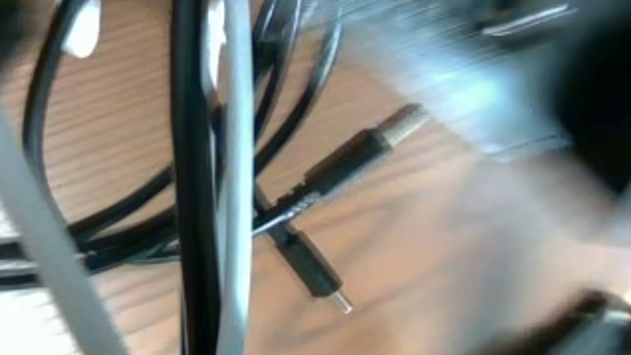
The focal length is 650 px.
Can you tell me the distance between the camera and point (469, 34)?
11.1 cm

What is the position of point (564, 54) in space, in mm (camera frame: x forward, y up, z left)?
(112, 20, -40)

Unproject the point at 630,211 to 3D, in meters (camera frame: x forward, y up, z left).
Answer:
(0.112, -0.005, -0.049)

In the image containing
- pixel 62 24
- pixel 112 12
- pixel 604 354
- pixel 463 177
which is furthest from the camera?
pixel 604 354

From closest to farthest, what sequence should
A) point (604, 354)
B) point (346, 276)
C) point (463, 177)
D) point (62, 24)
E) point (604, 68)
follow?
point (604, 68)
point (62, 24)
point (346, 276)
point (463, 177)
point (604, 354)

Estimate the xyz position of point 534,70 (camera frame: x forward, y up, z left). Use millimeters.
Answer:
(114, 18, -36)

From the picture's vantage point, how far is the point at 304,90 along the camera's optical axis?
27.9 centimetres

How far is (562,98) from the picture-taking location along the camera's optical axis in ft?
0.379

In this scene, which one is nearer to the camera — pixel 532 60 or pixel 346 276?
pixel 532 60

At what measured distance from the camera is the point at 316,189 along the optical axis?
0.994ft

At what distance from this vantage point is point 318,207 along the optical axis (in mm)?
316

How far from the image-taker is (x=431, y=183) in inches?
14.80

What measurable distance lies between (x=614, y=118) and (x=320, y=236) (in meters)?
0.220

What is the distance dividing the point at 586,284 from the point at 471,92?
0.532 metres

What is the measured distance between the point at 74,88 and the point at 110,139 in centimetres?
2.4

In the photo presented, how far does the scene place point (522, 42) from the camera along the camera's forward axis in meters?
0.112

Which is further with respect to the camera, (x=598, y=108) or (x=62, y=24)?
(x=62, y=24)

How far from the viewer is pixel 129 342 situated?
0.262m

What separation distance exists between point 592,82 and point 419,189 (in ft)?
0.847

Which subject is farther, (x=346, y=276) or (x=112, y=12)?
(x=346, y=276)

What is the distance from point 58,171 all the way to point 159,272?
6.8 cm

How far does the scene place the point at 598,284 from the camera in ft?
2.020

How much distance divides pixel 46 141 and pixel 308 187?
12.8cm
